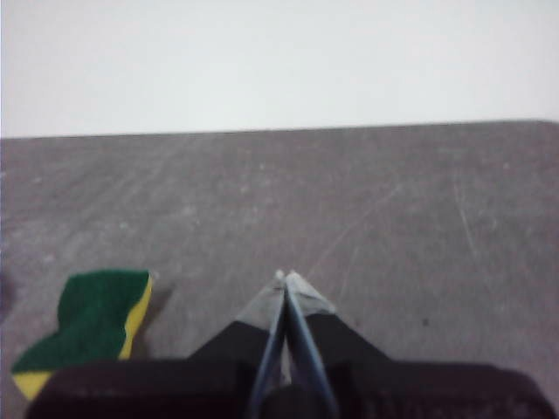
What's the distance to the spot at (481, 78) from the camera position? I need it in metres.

roughly 0.726 m

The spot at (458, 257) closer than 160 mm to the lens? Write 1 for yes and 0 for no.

0

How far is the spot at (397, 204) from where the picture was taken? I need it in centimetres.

roughly 48.8 cm

